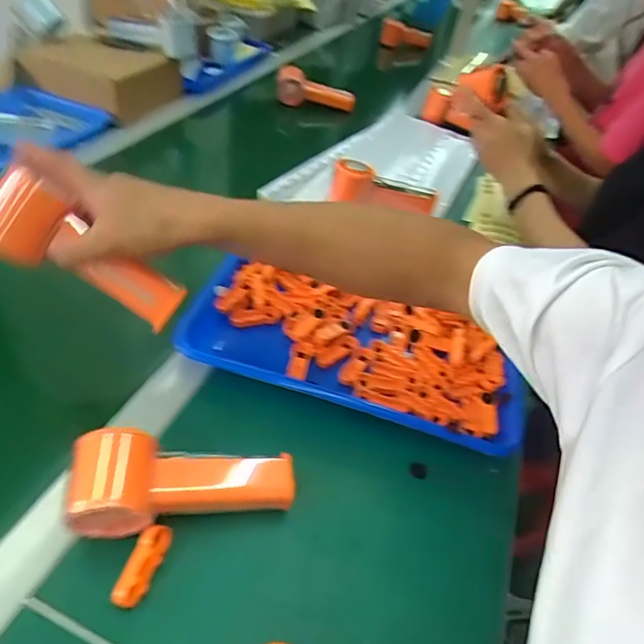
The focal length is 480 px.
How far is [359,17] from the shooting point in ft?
4.751

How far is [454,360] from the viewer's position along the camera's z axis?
1.665 ft

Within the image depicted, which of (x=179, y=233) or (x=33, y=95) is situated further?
(x=33, y=95)

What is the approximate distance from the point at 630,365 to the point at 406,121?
799 mm

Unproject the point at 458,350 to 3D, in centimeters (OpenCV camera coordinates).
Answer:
(14.6, 3.0, 51.2)

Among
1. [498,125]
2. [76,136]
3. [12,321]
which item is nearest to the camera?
[12,321]

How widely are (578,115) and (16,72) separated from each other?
1.194 meters

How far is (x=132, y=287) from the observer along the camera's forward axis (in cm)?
36.5

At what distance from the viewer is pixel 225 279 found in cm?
51.4

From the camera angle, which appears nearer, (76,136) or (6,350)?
(6,350)

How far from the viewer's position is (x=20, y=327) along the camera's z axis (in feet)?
1.808

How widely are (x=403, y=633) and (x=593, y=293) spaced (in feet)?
0.880

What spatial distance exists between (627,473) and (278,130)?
0.932 m

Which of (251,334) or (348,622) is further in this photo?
(251,334)

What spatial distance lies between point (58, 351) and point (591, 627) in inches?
22.56

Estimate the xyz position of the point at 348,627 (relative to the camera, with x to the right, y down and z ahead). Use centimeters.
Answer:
(1.9, 21.8, 34.1)

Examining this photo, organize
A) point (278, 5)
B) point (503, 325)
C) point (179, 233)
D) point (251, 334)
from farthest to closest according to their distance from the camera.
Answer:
point (278, 5) → point (251, 334) → point (179, 233) → point (503, 325)

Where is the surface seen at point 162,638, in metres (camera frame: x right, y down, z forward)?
(-0.102, 0.202, 0.306)

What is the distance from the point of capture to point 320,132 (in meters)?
1.013

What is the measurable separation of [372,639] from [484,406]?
225 mm

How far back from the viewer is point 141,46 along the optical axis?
0.774 meters

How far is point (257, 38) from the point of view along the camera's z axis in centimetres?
100.9

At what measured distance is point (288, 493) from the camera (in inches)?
14.26
